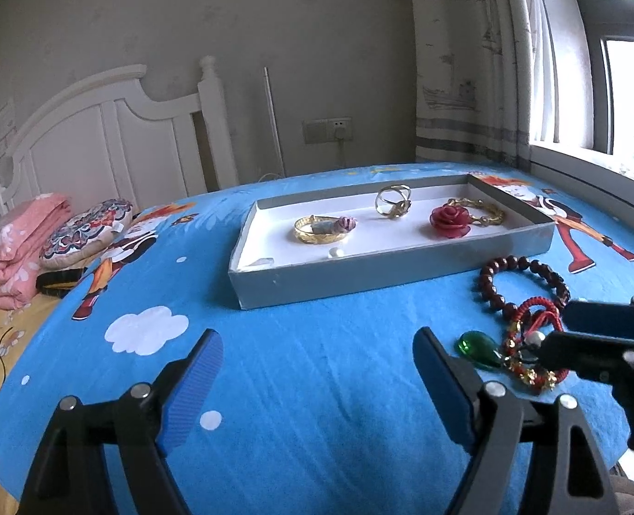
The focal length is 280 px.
What's the camera's distance to the green pendant seen at x=476, y=347?

13.9 centimetres.

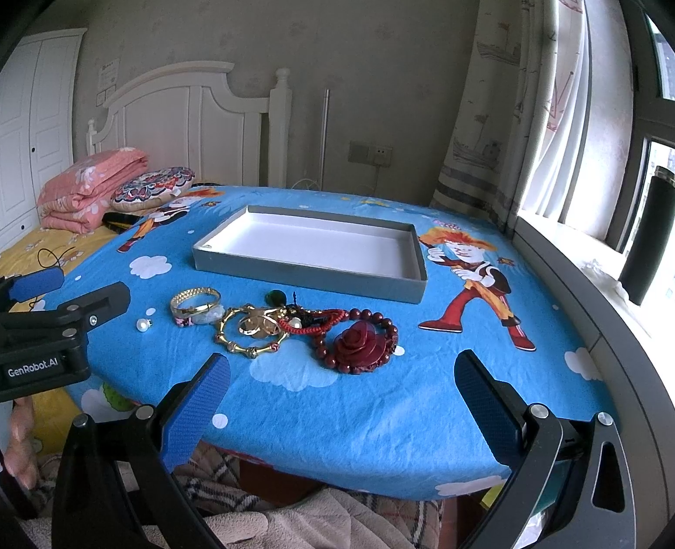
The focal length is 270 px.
What's the camera's distance to the loose pearl seen at x=142, y=325?

22.3 centimetres.

